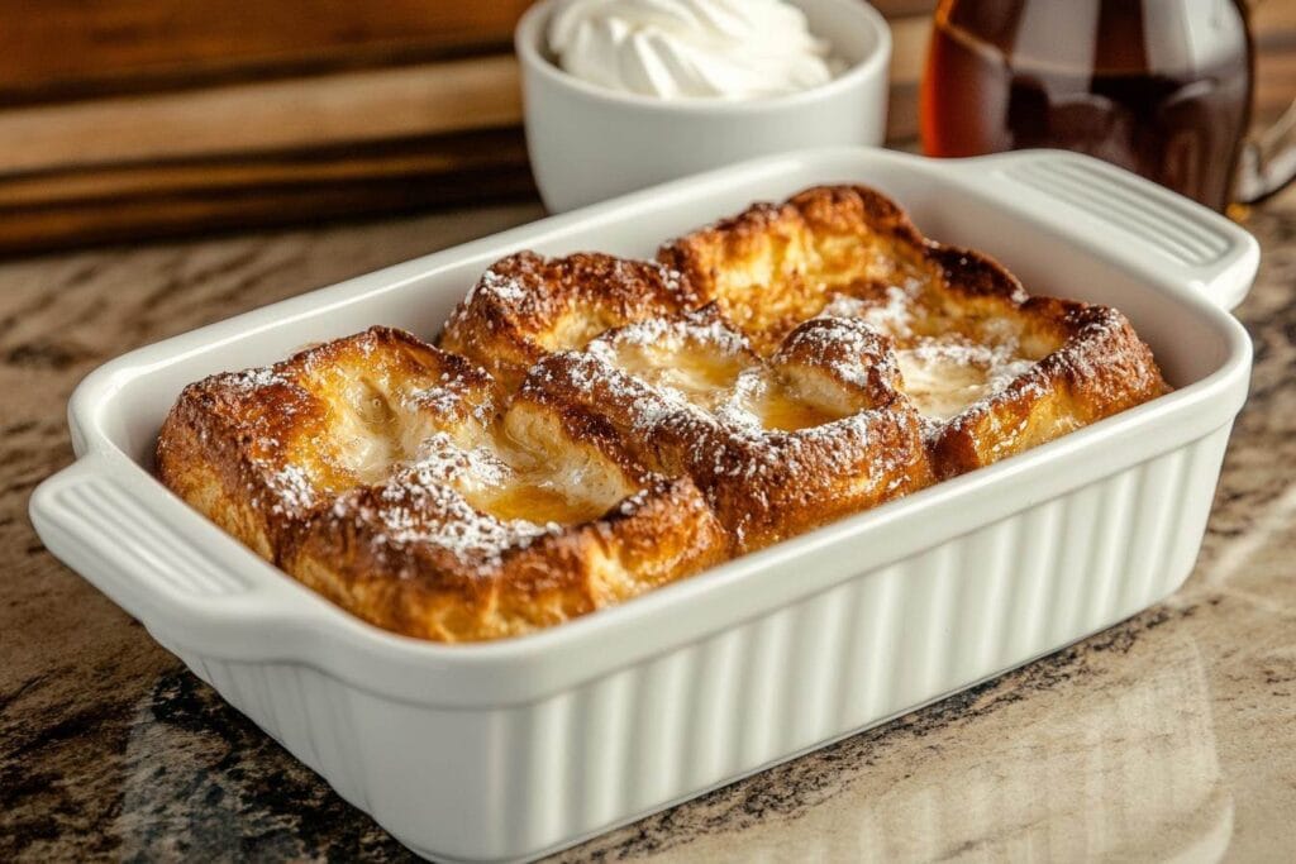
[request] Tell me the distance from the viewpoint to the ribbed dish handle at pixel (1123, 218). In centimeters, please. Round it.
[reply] 63
